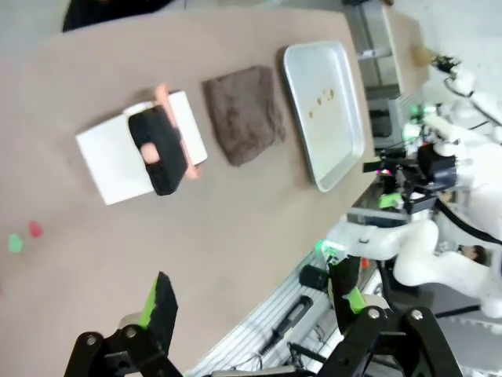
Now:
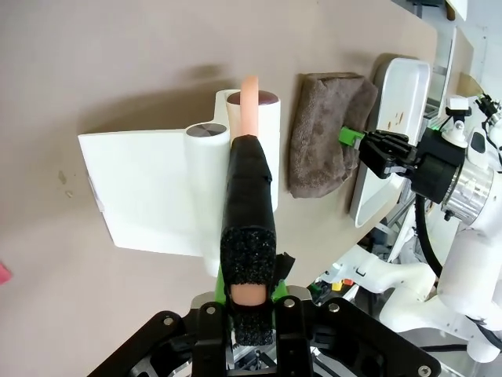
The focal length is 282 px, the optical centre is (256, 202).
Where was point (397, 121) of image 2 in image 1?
[328, 97]
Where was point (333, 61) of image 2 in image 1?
[232, 64]
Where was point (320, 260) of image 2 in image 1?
[303, 230]
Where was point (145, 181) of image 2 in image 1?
[115, 152]
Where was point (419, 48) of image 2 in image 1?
[324, 33]
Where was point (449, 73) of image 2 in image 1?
[394, 50]
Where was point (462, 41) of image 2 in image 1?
[398, 18]
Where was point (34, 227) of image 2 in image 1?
[56, 195]
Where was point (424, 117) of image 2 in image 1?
[391, 99]
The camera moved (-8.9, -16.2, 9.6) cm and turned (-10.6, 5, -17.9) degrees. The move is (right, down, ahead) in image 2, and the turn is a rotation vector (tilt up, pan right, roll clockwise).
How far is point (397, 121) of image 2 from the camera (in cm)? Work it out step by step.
Match in image 1: (328, 97)
Lens distortion: too large to triangulate
Depth: about 57.7 cm
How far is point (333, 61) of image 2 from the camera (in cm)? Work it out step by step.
Match in image 1: (232, 64)
Lens distortion: too large to triangulate
Depth: about 32.4 cm
